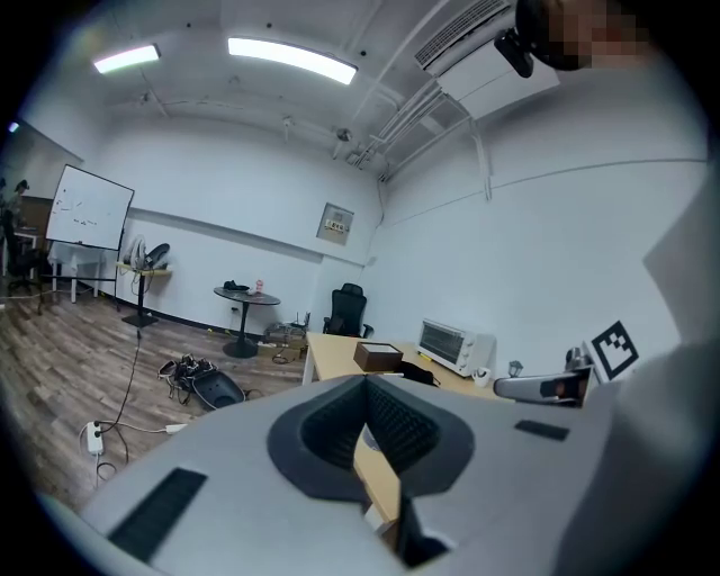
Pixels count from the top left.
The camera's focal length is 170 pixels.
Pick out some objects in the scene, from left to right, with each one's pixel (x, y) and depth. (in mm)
1. round black table: [243, 347], 1788 mm
2. cardboard box: [289, 353], 2026 mm
3. black office chair: [349, 303], 2404 mm
4. brown box: [372, 357], 712 mm
5. black cloth: [412, 371], 751 mm
6. white toaster oven: [458, 349], 848 mm
7. white cup: [480, 377], 705 mm

